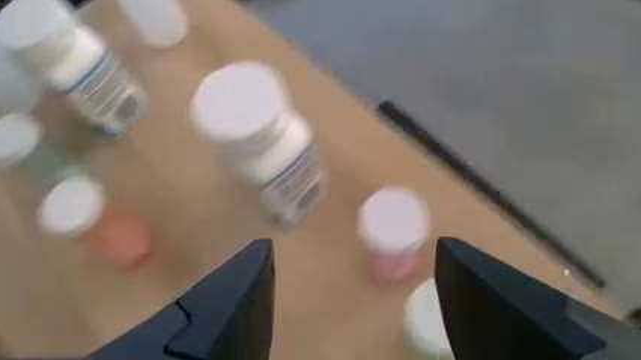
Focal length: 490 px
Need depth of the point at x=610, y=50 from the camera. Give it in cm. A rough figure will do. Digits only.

143

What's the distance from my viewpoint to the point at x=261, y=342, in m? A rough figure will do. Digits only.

0.09

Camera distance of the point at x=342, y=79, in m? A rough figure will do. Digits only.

1.51

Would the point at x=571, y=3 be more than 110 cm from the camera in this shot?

Yes

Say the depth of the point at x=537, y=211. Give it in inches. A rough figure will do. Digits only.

49

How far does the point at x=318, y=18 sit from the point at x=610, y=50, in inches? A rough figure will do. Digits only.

35

